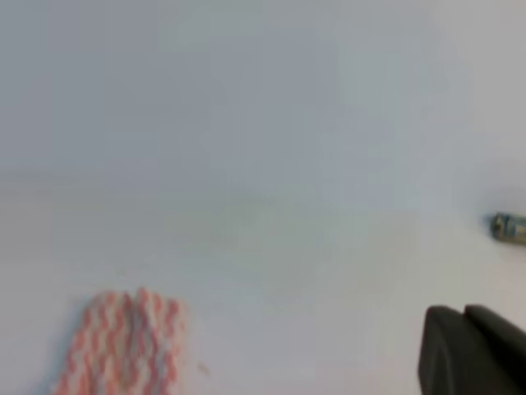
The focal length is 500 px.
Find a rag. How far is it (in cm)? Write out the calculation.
Pixel: (123, 345)
Opposite edges: (71, 341), (185, 341)
Size in the image = 185 - 71 = 114 px
Actual size ≈ 8.2 cm
Depth = focal length · actual size / size in the image = 500 · 8.2 / 114 = 36.0 cm
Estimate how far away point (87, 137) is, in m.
0.541
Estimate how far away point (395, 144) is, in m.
0.584
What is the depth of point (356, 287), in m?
0.488
